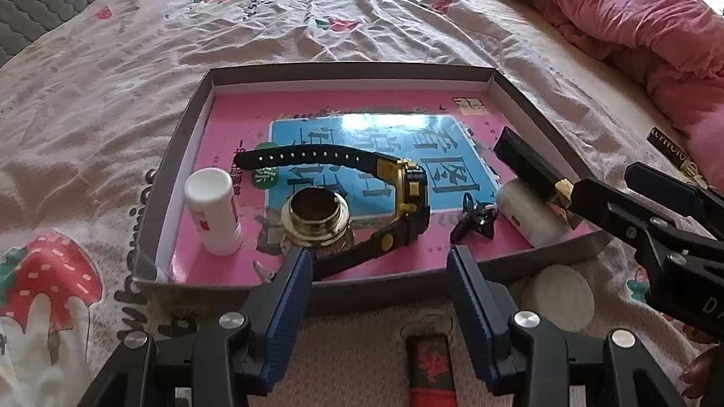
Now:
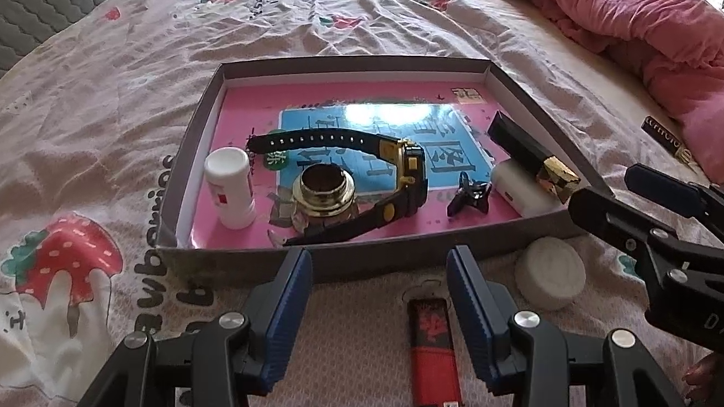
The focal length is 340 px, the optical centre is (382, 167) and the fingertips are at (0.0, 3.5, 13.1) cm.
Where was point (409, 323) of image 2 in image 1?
[407, 360]
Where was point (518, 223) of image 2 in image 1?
[526, 254]
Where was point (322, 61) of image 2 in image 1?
[317, 67]
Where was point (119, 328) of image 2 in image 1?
[98, 362]
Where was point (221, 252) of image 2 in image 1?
[201, 288]
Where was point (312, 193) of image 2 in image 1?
[302, 221]
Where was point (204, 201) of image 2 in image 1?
[185, 226]
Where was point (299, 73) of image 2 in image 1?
[292, 79]
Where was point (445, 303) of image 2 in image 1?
[447, 338]
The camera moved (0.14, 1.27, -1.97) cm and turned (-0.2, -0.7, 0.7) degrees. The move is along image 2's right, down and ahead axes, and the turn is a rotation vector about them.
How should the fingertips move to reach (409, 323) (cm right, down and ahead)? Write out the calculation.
Match in image 1: (407, 360)
Lens distortion: too large to triangulate
Estimated depth ≈ 17.5 cm
Right of the camera ≈ 1.5 cm
Down from the camera ≈ 8.7 cm
From the fingertips = (right, down, depth) − fingertips = (1.5, 8.7, 17.5) − (0.0, 3.5, 13.1) = (1.5, 5.2, 4.4) cm
Between the fingers? no
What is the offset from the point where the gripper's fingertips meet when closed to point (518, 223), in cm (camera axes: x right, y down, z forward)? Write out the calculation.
Match in image 1: (526, 254)
Lens distortion: too large to triangulate
Estimated depth ≈ 18.8 cm
Right of the camera ≈ 8.1 cm
Down from the camera ≈ 3.3 cm
From the fingertips = (right, down, depth) − fingertips = (8.1, 3.3, 18.8) − (0.0, 3.5, 13.1) = (8.1, -0.2, 5.7) cm
Between the fingers? no
